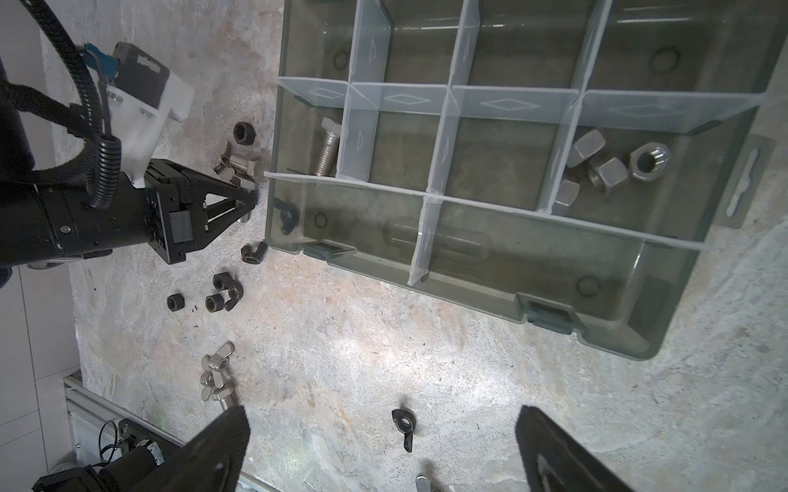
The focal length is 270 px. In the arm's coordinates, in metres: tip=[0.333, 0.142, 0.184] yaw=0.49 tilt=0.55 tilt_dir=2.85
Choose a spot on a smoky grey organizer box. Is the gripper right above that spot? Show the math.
Smoky grey organizer box: pixel (463, 91)
Where the gripper would land: (453, 307)
Gap right in the picture ~ 0.014 m
Gap up in the picture ~ 0.145 m
Picture right, in the arm's axes = (cos(yaw), sin(yaw)) = (cos(0.49), sin(0.49)) = (0.882, 0.471)
Picture up, in the arm's axes = (-sin(yaw), cos(yaw)) = (-0.471, 0.882)
Move = gap right * picture right + gap up * picture up = 0.014 * (0.882, 0.471) + 0.145 * (-0.471, 0.882) = (-0.056, 0.134) m
Target = tip + move = (0.333, 0.142) + (-0.056, 0.134) = (0.277, 0.276) m
Distance to move = sqrt((-0.056)**2 + 0.134**2) = 0.145 m
Lined up (within 0.02 m)? 0.145 >= 0.02, so no
